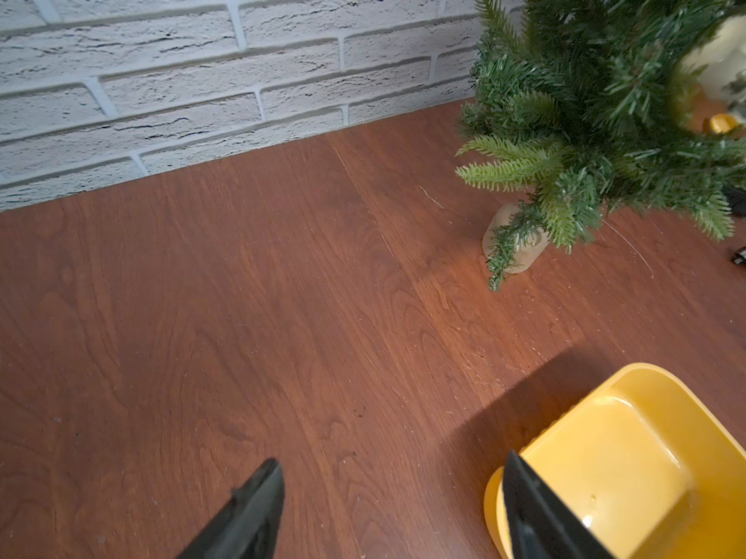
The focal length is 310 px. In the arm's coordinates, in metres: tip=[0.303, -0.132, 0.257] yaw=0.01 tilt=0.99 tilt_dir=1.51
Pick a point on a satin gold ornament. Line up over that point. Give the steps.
Satin gold ornament: pixel (745, 76)
Spot straight below the gripper: (369, 475)
Error right in the image ≈ 0.163 m
Error up in the image ≈ 0.152 m
Image right, in the arm's axes = (cos(yaw), sin(yaw)) = (cos(0.01), sin(0.01)) = (1.000, 0.010)
Image up, in the arm's axes = (-sin(yaw), cos(yaw)) = (-0.010, 1.000)
Move = error right × image right + error up × image up = 0.163 × (1.000, 0.010) + 0.152 × (-0.010, 1.000) = (0.161, 0.154) m
Target = tip + move = (0.303, -0.132) + (0.161, 0.154) = (0.464, 0.022) m
Length of the move = √(0.161² + 0.154²) = 0.223 m
Lined up to begin with (within 0.02 m)? 0.223 ≥ 0.02, so no
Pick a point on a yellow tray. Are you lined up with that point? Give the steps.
Yellow tray: pixel (645, 466)
Spot straight below the gripper: (369, 475)
Error right in the image ≈ 0.298 m
Error up in the image ≈ 0.007 m
Image right, in the arm's axes = (cos(yaw), sin(yaw)) = (cos(0.01), sin(0.01)) = (1.000, 0.010)
Image up, in the arm's axes = (-sin(yaw), cos(yaw)) = (-0.010, 1.000)
Move = error right × image right + error up × image up = 0.298 × (1.000, 0.010) + 0.007 × (-0.010, 1.000) = (0.298, 0.010) m
Target = tip + move = (0.303, -0.132) + (0.298, 0.010) = (0.601, -0.122) m
Length of the move = √(0.298² + 0.010²) = 0.298 m
Lined up (within 0.02 m)? 0.298 ≥ 0.02, so no
